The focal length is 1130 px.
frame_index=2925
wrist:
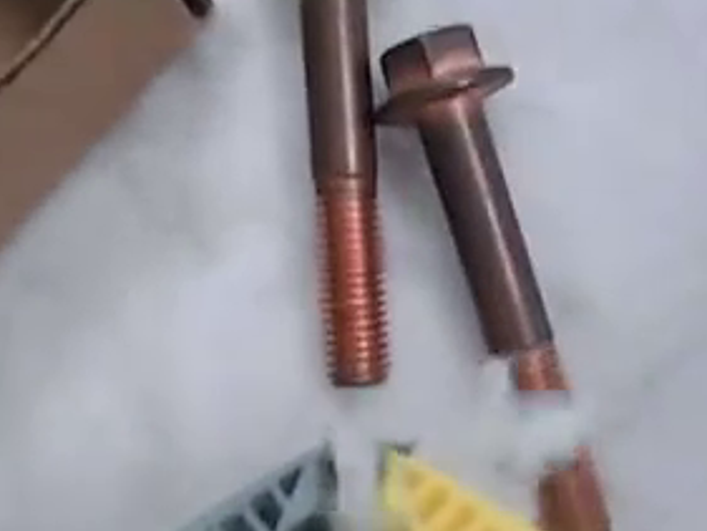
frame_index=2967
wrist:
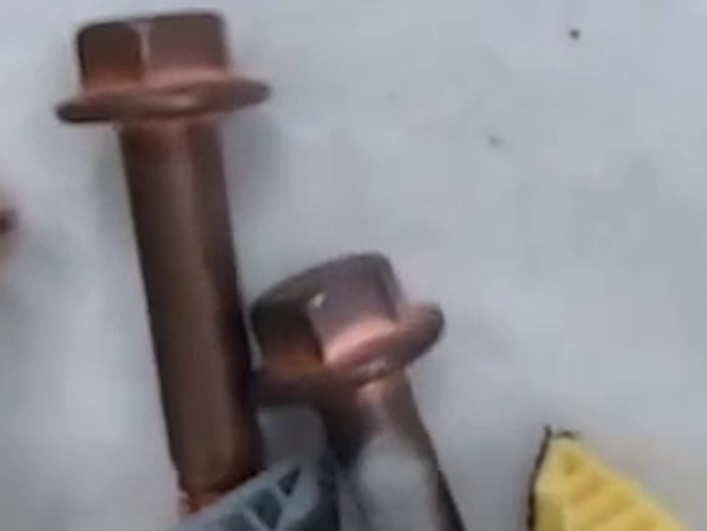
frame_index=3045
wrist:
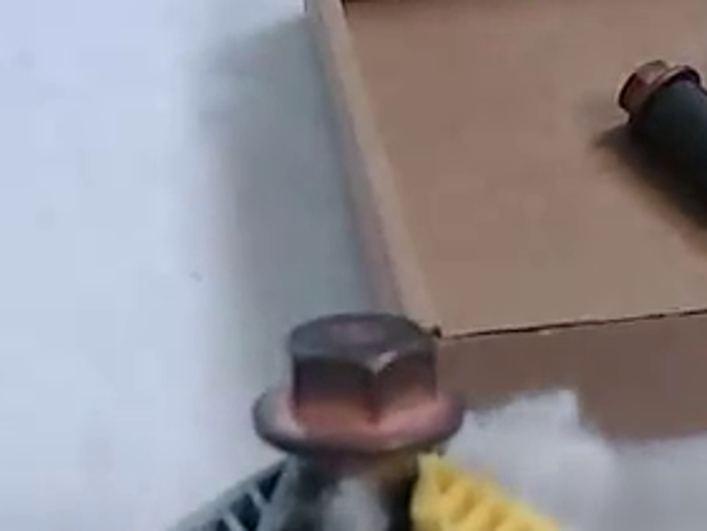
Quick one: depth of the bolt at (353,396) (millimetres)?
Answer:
111 mm.
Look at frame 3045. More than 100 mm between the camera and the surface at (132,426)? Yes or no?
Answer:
Yes.
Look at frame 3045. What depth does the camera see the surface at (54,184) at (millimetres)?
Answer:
290 mm.
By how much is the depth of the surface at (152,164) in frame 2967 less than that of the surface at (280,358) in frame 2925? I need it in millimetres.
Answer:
60 mm.
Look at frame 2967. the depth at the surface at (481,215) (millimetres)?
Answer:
132 mm.
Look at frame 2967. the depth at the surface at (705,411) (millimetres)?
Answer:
132 mm.
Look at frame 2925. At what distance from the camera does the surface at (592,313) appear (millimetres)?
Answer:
179 mm.
